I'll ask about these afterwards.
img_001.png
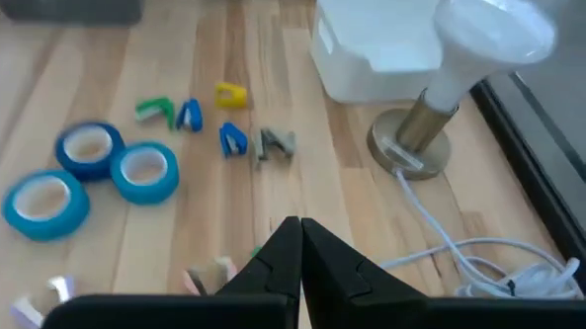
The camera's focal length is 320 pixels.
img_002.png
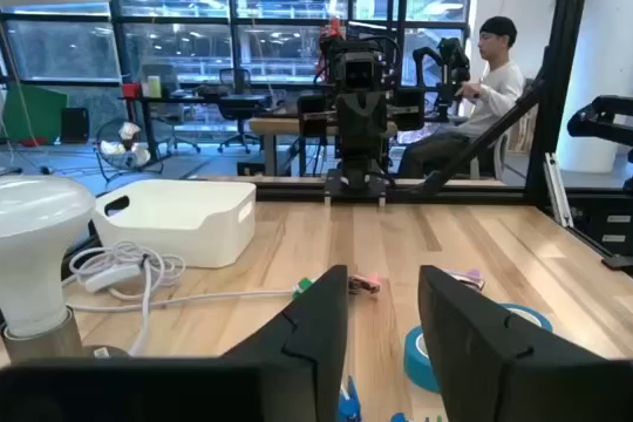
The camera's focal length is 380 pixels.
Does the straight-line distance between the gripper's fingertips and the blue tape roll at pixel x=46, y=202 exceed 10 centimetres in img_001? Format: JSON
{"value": true}

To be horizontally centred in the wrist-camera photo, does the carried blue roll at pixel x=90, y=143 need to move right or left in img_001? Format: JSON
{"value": "right"}

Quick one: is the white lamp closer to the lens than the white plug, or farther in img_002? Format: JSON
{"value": "closer"}

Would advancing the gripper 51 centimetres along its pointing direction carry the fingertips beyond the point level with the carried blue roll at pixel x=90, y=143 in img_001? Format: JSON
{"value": true}

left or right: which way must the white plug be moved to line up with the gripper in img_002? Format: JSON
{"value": "right"}

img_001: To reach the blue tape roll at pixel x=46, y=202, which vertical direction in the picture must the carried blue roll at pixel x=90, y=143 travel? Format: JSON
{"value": "down"}

